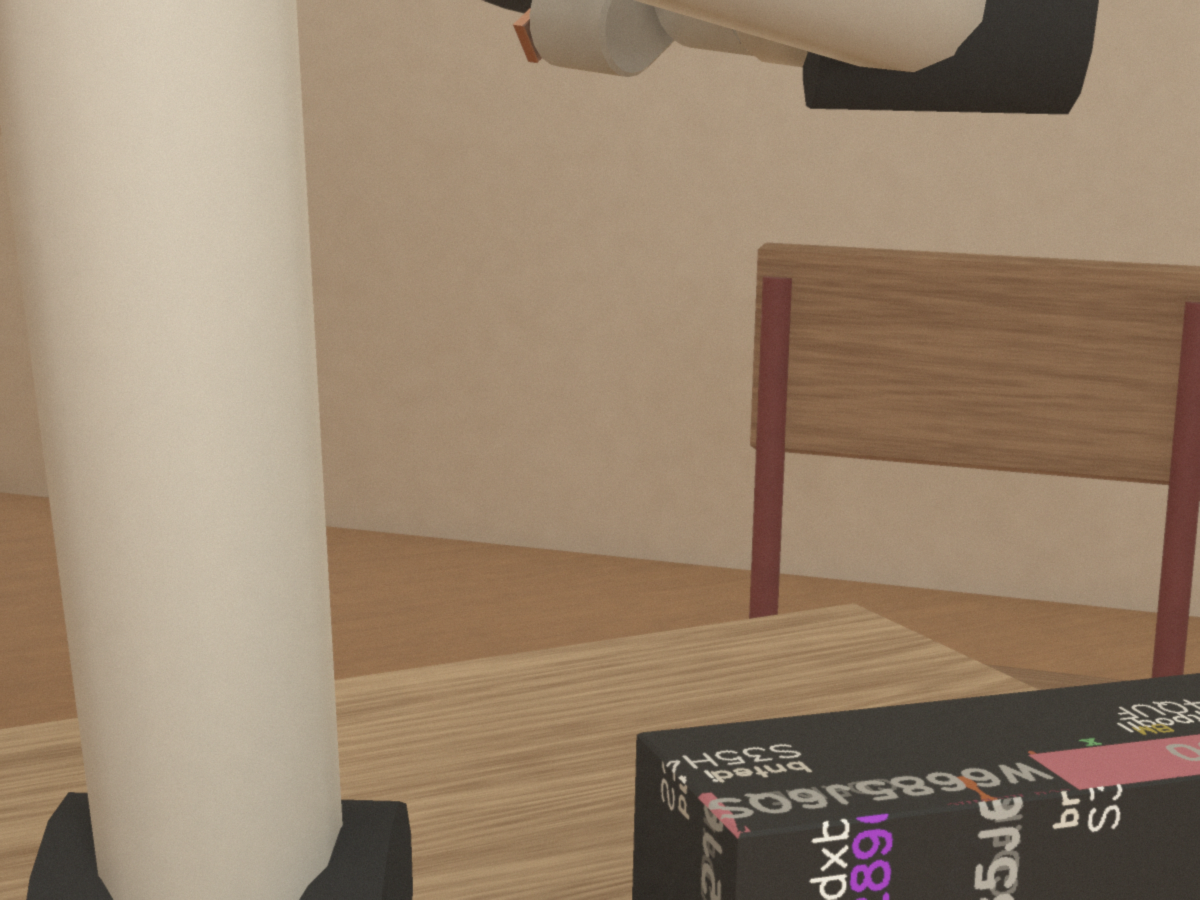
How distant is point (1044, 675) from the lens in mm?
1782

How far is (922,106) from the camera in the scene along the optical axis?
653 millimetres

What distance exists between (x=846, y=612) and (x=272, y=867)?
712mm

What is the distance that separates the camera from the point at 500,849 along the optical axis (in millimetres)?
803

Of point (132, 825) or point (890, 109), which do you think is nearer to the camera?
point (132, 825)

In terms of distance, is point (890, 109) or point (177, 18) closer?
point (177, 18)

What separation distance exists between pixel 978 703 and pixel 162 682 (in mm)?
189

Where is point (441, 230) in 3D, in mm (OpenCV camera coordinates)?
(-317, -440, 3801)

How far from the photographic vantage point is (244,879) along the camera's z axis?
462 mm

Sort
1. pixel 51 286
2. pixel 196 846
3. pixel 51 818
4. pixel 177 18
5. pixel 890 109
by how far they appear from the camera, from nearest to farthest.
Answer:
pixel 177 18
pixel 51 286
pixel 196 846
pixel 51 818
pixel 890 109

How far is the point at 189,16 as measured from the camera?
0.37 meters

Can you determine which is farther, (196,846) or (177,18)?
(196,846)

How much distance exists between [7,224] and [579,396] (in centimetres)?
132.8

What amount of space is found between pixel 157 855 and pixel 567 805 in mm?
408

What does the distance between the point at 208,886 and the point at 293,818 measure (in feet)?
0.09

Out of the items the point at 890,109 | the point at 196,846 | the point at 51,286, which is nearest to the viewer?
the point at 51,286

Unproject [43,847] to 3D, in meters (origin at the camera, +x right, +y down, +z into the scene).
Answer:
(-0.142, 0.102, 0.485)

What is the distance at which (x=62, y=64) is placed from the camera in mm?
370

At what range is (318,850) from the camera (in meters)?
0.48

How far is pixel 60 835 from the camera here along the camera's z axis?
0.49 metres

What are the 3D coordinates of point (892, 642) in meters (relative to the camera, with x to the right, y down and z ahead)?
(0.167, 0.110, 1.086)

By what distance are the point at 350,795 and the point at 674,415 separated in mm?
2902

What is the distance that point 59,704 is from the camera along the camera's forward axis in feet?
9.66
